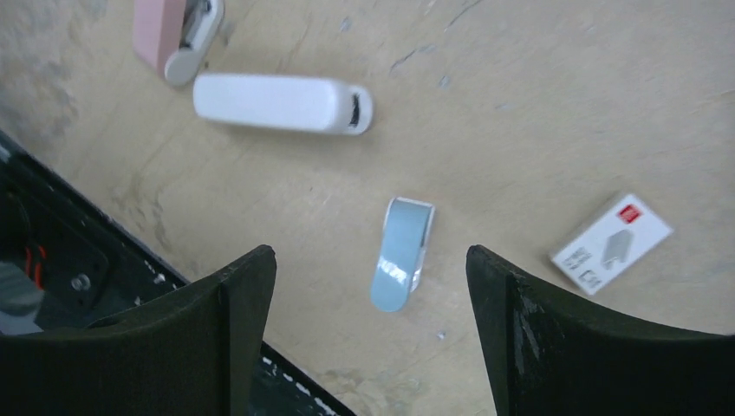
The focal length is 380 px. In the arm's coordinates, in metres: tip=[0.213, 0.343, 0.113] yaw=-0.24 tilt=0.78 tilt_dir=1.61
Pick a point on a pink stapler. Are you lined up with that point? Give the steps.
Pink stapler: at (174, 23)
Going straight down, the gripper lands at: (401, 224)
Error right in the picture ≈ -0.138 m
Error up in the picture ≈ 0.117 m
Picture right, in the arm's axes = (cos(yaw), sin(yaw)) = (cos(-0.24), sin(-0.24)) = (0.971, -0.238)
Picture up, in the arm's axes = (-sin(yaw), cos(yaw)) = (0.238, 0.971)
Move = error right · picture right + error up · picture up = -0.138 · (0.971, -0.238) + 0.117 · (0.238, 0.971) = (-0.106, 0.146) m
Goal = tip + move = (0.213, 0.343) + (-0.106, 0.146) = (0.107, 0.489) m
Length of the move = √((-0.106)² + 0.146²) = 0.180 m
Lined up (within 0.02 m)? 0.180 ≥ 0.02, so no
